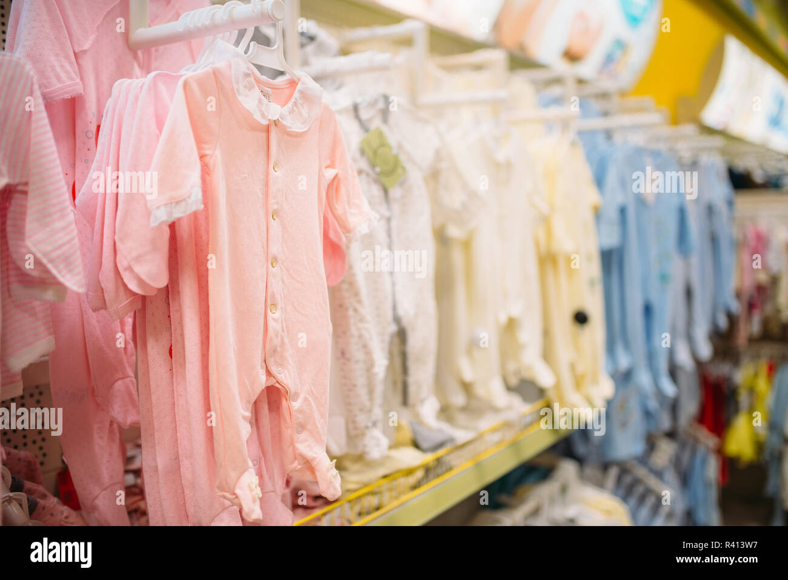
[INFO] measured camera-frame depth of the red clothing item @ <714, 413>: 2.86 m
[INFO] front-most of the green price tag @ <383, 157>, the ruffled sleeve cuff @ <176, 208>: The ruffled sleeve cuff
